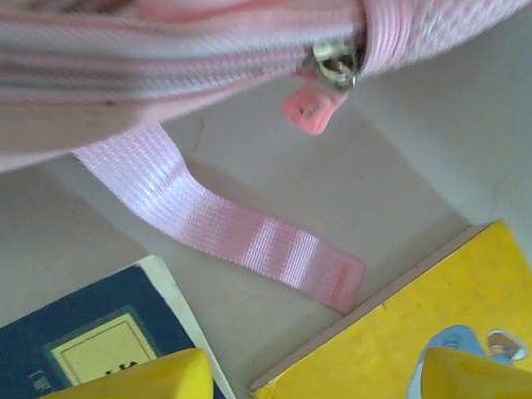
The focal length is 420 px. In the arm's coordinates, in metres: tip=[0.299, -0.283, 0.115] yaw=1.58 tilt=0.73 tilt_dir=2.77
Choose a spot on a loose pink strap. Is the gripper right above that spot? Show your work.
Loose pink strap: pixel (225, 228)
Going straight down, the gripper lands at: (247, 340)
Offset right in the picture ≈ -0.012 m
Offset up in the picture ≈ 0.049 m
Picture right, in the arm's axes = (cos(yaw), sin(yaw)) = (cos(1.58), sin(1.58)) = (-0.009, 1.000)
Picture up, in the arm's axes = (-sin(yaw), cos(yaw)) = (-1.000, -0.009)
Move = offset right × picture right + offset up × picture up = -0.012 × (-0.009, 1.000) + 0.049 × (-1.000, -0.009) = (-0.049, -0.012) m
Target = tip + move = (0.299, -0.283) + (-0.049, -0.012) = (0.250, -0.295) m
Distance to move = √((-0.049)² + (-0.012)²) = 0.050 m
Lined up (within 0.02 m)? 0.050 ≥ 0.02, so no
